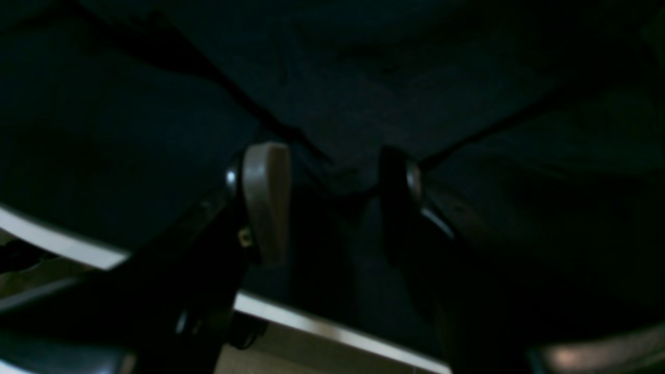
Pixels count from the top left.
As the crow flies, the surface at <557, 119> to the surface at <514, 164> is 34 mm.
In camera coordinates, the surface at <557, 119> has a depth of 143 mm.
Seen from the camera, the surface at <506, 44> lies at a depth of 145 mm.
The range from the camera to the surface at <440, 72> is 145 mm.
